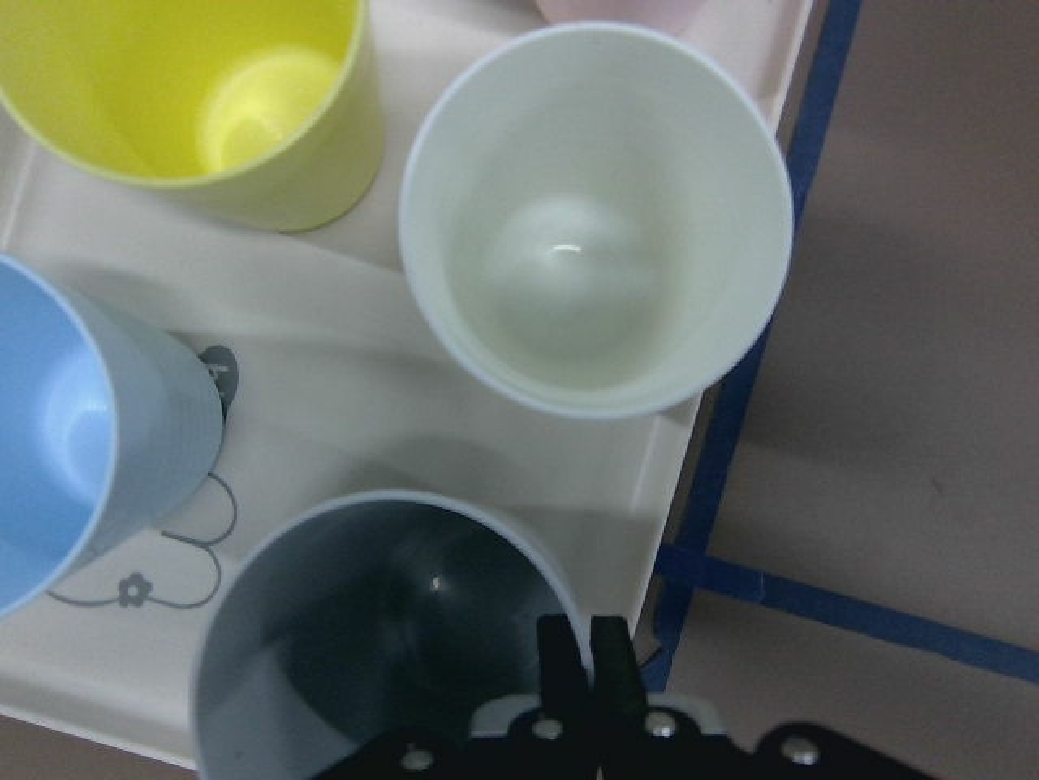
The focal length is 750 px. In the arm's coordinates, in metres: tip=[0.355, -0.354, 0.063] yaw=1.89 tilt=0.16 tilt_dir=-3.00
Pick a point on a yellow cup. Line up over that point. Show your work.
Yellow cup: at (229, 106)
Going straight down, the gripper lands at: (561, 594)
Error right in the image ≈ -0.096 m
Error up in the image ≈ 0.147 m
Image right, in the arm's axes = (cos(yaw), sin(yaw)) = (cos(1.89), sin(1.89)) = (-0.314, 0.949)
Image up, in the arm's axes = (-sin(yaw), cos(yaw)) = (-0.949, -0.314)
Move = error right * image right + error up * image up = -0.096 * (-0.314, 0.949) + 0.147 * (-0.949, -0.314) = (-0.109, -0.137) m
Goal = tip + move = (0.355, -0.354) + (-0.109, -0.137) = (0.246, -0.491) m
Distance to move = sqrt((-0.109)^2 + (-0.137)^2) = 0.175 m
Lined up already (within 0.02 m)? 0.175 >= 0.02, so no
